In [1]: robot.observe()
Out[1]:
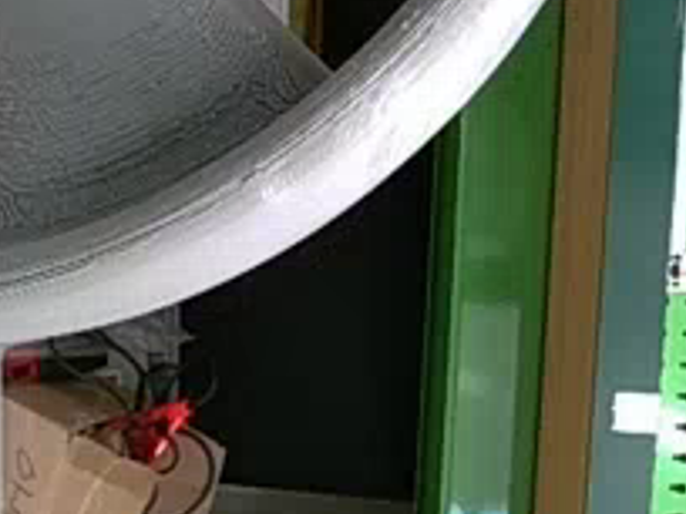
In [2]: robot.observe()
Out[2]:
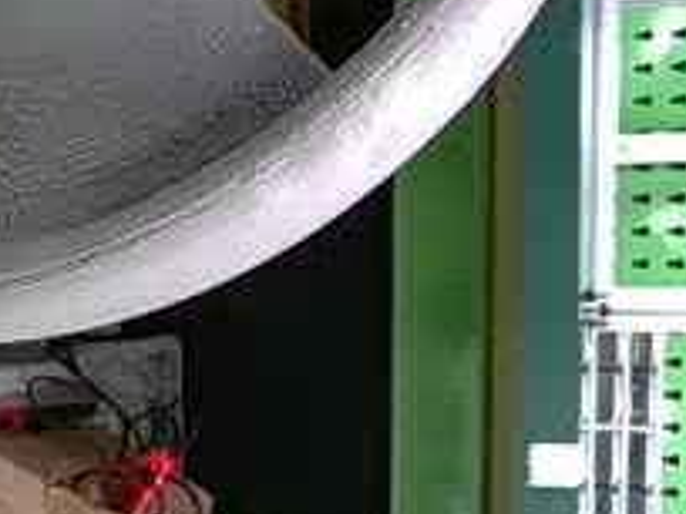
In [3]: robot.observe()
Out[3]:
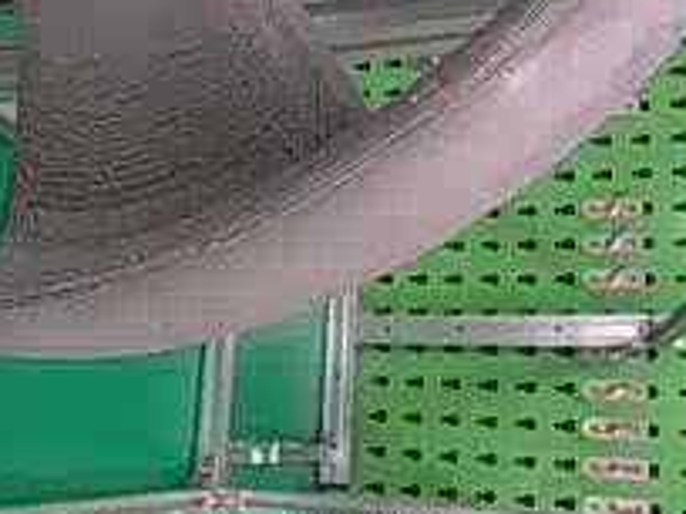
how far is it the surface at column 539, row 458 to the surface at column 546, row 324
17.8 cm
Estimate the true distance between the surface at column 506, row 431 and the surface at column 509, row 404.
3.6 cm
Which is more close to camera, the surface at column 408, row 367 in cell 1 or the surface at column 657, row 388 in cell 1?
the surface at column 657, row 388 in cell 1
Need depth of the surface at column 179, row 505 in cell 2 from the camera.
83.1 cm
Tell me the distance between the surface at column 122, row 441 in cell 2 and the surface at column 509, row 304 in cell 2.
59.3 cm
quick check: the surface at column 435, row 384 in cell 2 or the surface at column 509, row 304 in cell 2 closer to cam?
the surface at column 509, row 304 in cell 2
